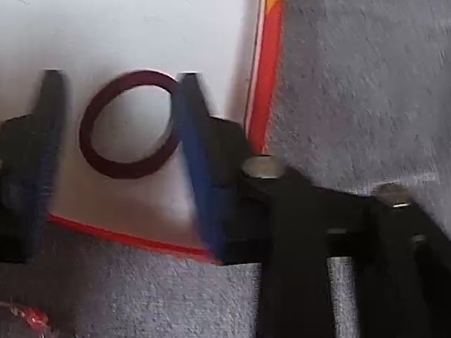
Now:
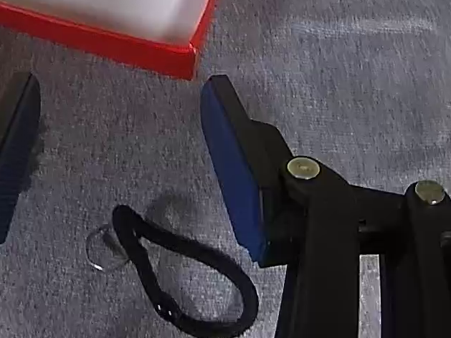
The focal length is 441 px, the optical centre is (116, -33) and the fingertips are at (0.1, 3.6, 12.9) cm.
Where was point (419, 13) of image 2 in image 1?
[422, 166]
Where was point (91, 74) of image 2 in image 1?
[118, 262]
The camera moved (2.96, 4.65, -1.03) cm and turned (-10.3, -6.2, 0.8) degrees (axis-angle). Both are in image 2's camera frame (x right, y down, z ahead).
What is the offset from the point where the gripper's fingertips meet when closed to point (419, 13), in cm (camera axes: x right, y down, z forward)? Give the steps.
In image 1: (422, 166)
Lens distortion: too large to triangulate
Depth by eye ≈ 17.4 cm
Right of the camera ≈ 14.5 cm
Down from the camera ≈ 2.2 cm
From the fingertips = (right, down, depth) − fingertips = (14.5, 2.2, 17.4) − (0.1, 3.6, 12.9) = (14.4, -1.4, 4.5) cm
Would closing now pinch that exact spot? no
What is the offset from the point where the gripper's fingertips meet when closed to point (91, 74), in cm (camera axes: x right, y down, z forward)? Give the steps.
In image 1: (118, 262)
Lens distortion: too large to triangulate
Depth by eye ≈ 17.8 cm
Right of the camera = (x − centre x) × depth ÷ focal length = (91 − 116) × 17.8 ÷ 441 = -1.0 cm
Down from the camera = (y − centre y) × depth ÷ focal length = (74 − (-33)) × 17.8 ÷ 441 = 4.3 cm
From the fingertips = (right, down, depth) − fingertips = (-1.0, 4.3, 17.8) − (0.1, 3.6, 12.9) = (-1.1, 0.7, 4.9) cm
Would closing now pinch that exact spot? no
